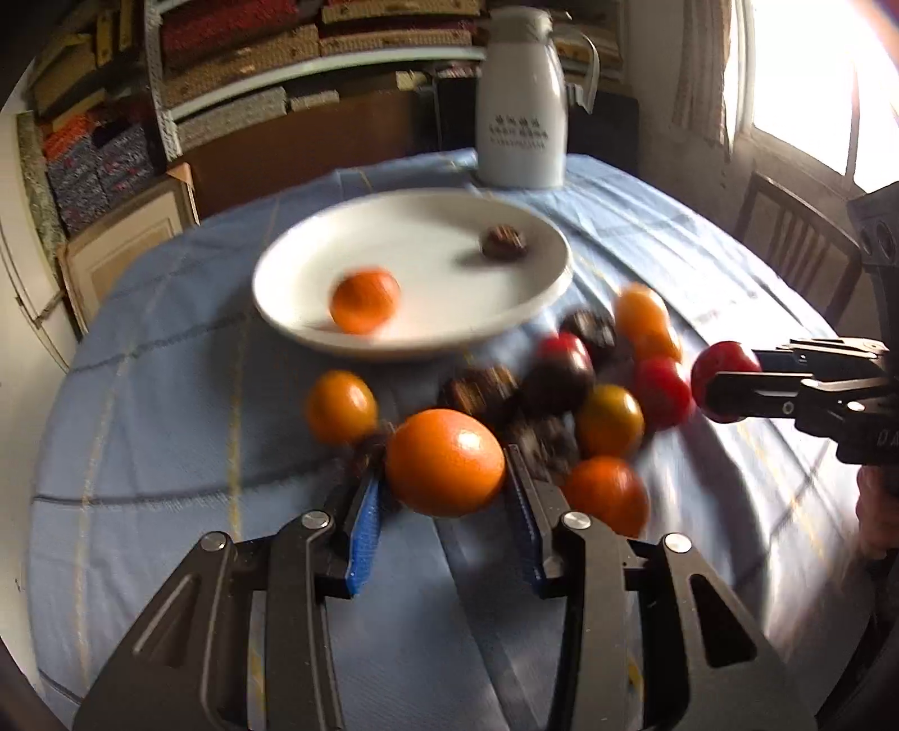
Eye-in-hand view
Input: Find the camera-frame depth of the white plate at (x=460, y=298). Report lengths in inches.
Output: 9.9 inches
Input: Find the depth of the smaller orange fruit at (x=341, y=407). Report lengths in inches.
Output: 6.2 inches
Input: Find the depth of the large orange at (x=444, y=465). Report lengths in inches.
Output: 3.7 inches
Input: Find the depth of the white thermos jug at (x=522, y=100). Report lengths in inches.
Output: 14.0 inches
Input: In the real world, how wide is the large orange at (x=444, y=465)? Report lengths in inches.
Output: 1.4 inches
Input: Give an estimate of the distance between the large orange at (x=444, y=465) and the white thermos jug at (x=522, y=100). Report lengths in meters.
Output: 0.483 meters
